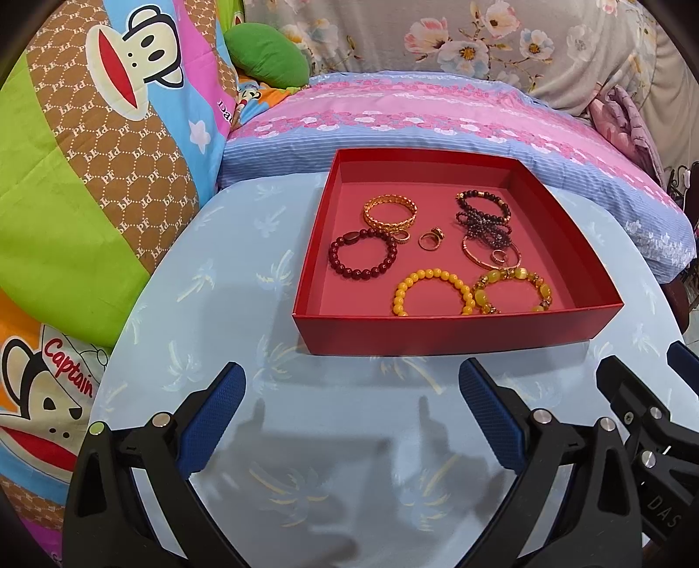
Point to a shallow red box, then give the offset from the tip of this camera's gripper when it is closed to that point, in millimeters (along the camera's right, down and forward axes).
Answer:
(454, 334), offset (62, -5, 17)

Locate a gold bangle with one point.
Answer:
(388, 214)

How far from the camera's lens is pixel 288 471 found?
0.424ft

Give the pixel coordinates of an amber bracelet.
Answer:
(511, 290)

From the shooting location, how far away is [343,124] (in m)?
0.399

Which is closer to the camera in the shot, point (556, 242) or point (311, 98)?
point (556, 242)

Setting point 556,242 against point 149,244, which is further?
point 149,244

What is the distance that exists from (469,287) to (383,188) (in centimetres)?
16.9

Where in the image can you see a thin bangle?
[493,256]

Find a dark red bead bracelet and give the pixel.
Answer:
(362,258)

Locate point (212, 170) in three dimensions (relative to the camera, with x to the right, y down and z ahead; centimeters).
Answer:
(-22.3, -18.5, 36.9)

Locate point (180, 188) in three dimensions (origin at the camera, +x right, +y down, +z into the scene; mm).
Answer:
(-223, -126, 287)

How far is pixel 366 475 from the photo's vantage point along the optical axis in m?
0.126

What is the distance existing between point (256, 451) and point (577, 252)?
301 millimetres

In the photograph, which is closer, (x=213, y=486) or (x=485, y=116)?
(x=213, y=486)

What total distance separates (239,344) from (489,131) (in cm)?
51.6

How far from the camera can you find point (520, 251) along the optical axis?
23.0 cm

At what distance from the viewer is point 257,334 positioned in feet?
0.639

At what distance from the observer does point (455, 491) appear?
112mm

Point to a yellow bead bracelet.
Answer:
(432, 292)

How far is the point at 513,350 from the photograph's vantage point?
0.543 feet

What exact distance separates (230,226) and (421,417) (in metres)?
0.281

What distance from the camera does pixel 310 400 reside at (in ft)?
0.524
